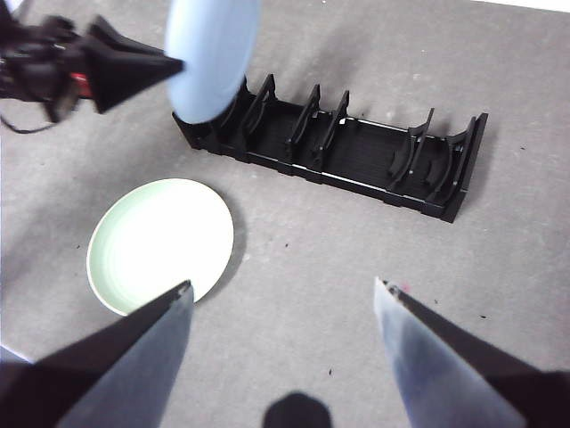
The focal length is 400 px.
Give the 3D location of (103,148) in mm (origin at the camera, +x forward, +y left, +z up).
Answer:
(652, 304, 104)

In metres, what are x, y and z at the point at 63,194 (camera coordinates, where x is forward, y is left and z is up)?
(0.620, 0.350, 0.028)

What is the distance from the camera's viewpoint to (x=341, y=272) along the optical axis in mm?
508

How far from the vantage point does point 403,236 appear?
51.9 centimetres

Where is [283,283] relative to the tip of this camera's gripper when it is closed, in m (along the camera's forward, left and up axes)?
(0.389, 0.012, -0.060)

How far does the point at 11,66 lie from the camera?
0.35 m

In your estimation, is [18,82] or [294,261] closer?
[18,82]

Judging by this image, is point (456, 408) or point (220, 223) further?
point (220, 223)

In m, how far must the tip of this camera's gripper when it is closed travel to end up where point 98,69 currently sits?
0.34

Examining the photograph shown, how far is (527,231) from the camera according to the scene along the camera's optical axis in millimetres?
501

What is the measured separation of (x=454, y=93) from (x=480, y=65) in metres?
0.07

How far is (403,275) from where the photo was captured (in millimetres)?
497

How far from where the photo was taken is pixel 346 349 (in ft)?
1.53

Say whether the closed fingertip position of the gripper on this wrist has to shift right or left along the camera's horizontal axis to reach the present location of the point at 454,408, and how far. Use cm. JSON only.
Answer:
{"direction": "right", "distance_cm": 3.4}

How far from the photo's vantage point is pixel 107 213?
0.57 metres

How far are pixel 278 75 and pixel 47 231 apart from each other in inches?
16.99

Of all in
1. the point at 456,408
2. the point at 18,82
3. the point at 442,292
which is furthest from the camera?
the point at 442,292

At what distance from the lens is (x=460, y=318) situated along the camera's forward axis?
466 millimetres

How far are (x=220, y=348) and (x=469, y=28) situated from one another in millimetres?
625

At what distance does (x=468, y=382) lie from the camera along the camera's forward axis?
0.270ft

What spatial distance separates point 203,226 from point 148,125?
22.2 cm

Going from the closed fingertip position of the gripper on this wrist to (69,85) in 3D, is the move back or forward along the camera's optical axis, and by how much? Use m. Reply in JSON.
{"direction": "forward", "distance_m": 0.245}

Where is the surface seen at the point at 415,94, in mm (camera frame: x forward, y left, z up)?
(618, -189, 182)

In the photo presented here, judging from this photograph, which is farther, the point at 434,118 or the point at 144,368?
the point at 434,118

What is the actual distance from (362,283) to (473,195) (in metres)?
0.19

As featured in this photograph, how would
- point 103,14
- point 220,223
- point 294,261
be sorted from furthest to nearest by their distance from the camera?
point 103,14 → point 220,223 → point 294,261

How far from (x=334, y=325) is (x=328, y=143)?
251 millimetres
